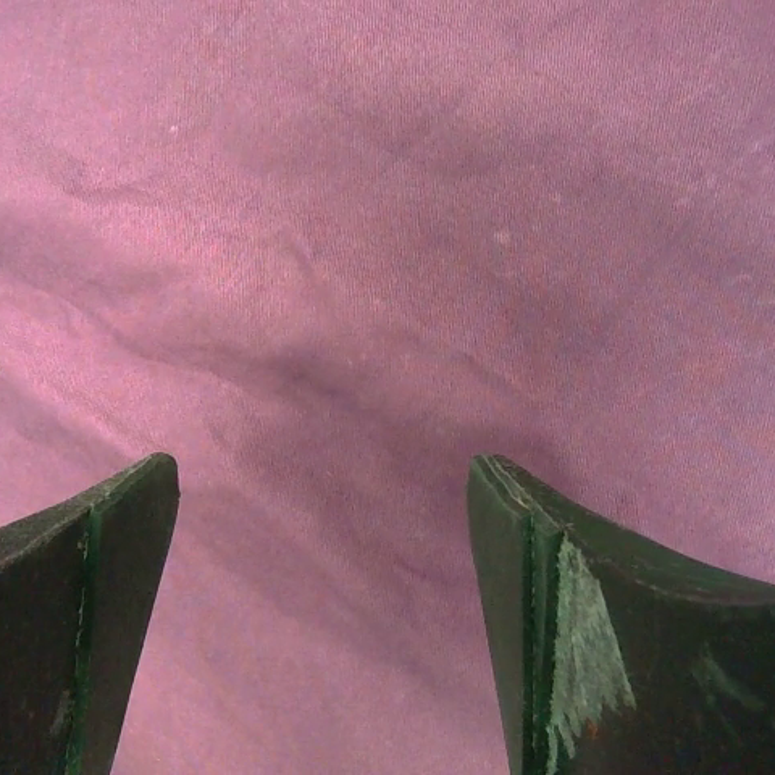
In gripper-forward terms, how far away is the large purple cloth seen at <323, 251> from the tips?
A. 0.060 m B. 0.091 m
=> A.
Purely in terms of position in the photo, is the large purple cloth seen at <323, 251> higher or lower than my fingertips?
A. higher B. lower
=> A.
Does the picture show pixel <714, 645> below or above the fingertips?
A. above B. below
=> B.
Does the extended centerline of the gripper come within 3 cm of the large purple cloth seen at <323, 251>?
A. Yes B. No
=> A.
